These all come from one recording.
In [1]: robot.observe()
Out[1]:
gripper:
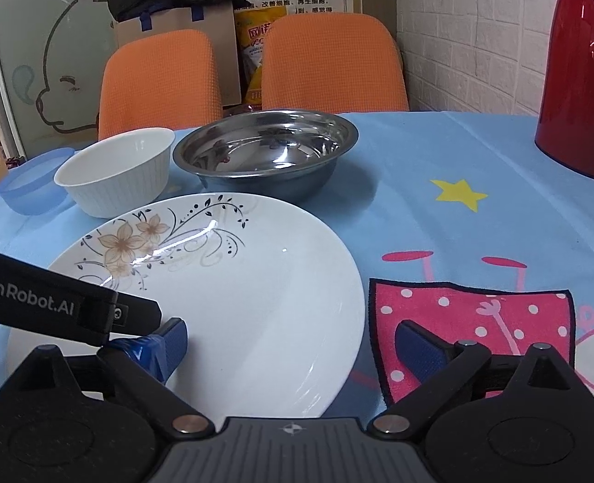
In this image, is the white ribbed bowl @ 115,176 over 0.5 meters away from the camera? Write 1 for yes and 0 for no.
0
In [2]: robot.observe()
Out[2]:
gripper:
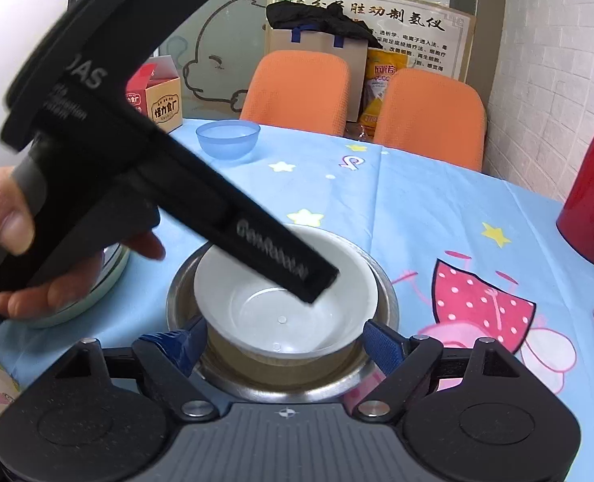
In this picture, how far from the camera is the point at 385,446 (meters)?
0.044 meters
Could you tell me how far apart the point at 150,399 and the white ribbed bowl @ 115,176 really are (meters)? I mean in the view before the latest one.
0.204 meters
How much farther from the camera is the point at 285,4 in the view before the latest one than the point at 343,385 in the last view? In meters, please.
0.917 meters
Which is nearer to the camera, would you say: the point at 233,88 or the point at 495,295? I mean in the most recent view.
the point at 495,295
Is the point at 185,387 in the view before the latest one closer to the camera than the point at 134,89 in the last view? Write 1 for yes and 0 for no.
1
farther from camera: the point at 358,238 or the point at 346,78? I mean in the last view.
the point at 346,78
